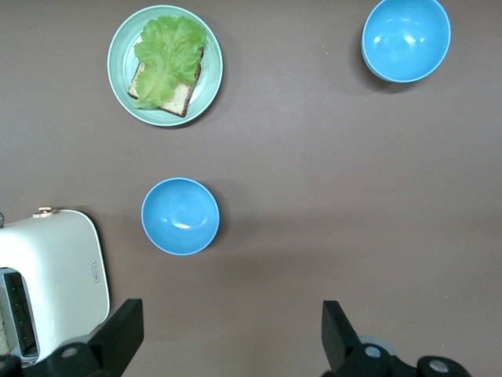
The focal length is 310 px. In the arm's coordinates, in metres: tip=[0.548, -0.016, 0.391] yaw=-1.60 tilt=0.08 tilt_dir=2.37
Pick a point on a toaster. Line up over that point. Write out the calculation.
Toaster: at (55, 296)
Where the gripper would land: (260, 193)
Offset right in the picture ~ -0.297 m
Offset up in the picture ~ -0.125 m
Picture right, in the arm's axes = (cos(yaw), sin(yaw)) = (cos(-1.60), sin(-1.60)) = (-0.029, -1.000)
Picture up, in the arm's axes = (-sin(yaw), cos(yaw)) = (1.000, -0.029)
Move = offset right * picture right + offset up * picture up = -0.297 * (-0.029, -1.000) + (-0.125) * (1.000, -0.029) = (-0.116, 0.301) m
Goal = tip + move = (0.548, -0.016) + (-0.116, 0.301) = (0.432, 0.285) m
Length of the move = sqrt((-0.116)**2 + 0.301**2) = 0.323 m
Lined up before the move (within 0.02 m)? 0.323 >= 0.02, so no
